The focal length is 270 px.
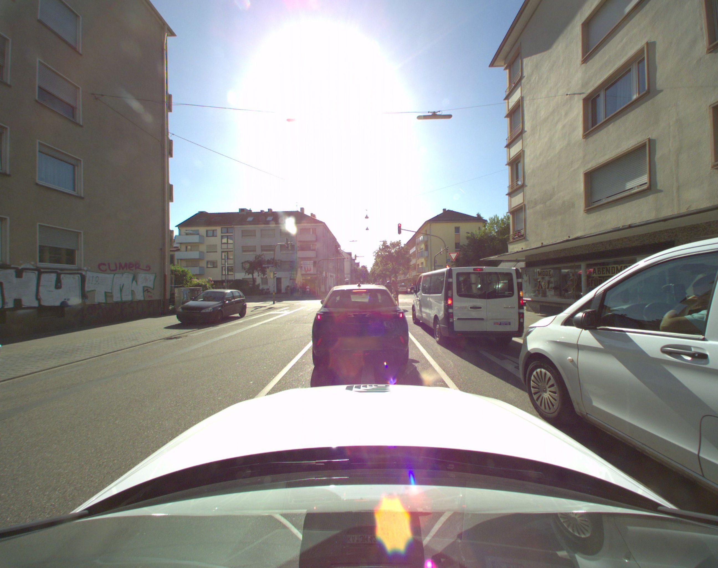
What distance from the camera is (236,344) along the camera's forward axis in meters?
7.24

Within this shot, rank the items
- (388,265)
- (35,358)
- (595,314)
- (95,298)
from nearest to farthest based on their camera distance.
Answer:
(595,314)
(35,358)
(95,298)
(388,265)

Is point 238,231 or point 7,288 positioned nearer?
point 7,288

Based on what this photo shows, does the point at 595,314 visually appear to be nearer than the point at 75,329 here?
Yes

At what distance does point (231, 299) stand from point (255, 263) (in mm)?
28938

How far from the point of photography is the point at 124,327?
10.2 metres

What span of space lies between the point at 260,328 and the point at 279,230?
133ft

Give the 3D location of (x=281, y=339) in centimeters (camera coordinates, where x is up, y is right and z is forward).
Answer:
(-161, -239, 772)

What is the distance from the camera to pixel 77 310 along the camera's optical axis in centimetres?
1013

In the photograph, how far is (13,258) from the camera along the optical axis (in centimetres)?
833

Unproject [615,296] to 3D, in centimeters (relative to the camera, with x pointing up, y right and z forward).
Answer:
(-13, 234, 250)

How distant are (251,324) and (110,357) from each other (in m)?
4.96

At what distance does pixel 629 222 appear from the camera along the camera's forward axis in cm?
840

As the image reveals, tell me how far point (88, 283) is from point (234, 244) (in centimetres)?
3945

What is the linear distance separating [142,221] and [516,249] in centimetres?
1931

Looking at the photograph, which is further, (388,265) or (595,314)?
(388,265)

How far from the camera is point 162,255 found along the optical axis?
14373 millimetres

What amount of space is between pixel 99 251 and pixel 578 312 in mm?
15460

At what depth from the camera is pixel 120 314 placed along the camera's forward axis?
11889 mm

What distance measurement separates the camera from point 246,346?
7.05 meters

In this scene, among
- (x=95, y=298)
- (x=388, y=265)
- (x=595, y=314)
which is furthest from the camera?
(x=388, y=265)

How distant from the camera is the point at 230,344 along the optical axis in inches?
284

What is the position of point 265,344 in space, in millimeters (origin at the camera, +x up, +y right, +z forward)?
(-1622, -2636, 7179)
